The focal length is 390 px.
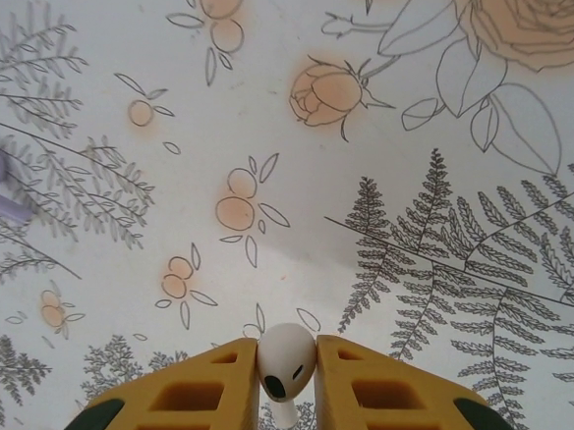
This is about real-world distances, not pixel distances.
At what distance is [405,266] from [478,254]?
1.9 cm

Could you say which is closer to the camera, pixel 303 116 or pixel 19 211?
pixel 303 116

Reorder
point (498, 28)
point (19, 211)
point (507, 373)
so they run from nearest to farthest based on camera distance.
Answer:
point (498, 28) → point (507, 373) → point (19, 211)

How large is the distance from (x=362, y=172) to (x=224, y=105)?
0.145 feet

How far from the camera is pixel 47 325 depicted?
0.16 metres

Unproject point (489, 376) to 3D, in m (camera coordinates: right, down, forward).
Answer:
(0.060, 0.047, 0.113)

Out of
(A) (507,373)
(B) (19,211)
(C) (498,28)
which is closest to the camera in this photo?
(C) (498,28)

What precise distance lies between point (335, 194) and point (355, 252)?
0.060 feet

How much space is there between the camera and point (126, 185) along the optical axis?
0.423 ft

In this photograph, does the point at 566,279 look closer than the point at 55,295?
Yes

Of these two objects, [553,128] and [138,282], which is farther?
[138,282]

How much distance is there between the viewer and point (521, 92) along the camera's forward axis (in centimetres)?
9.2

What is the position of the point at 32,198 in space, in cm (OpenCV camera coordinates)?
(-9.4, -0.6, 14.2)

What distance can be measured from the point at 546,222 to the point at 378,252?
0.141ft

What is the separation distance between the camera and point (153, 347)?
0.14 meters

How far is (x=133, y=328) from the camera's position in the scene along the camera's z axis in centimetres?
14.5

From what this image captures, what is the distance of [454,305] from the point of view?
0.11 m

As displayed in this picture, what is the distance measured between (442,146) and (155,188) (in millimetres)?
88

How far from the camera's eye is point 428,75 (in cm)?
9.6

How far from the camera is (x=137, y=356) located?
0.487ft

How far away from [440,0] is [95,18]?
98 mm

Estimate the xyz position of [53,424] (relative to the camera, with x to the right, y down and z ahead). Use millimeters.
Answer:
(-106, 96, 174)

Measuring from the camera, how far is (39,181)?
0.454 feet
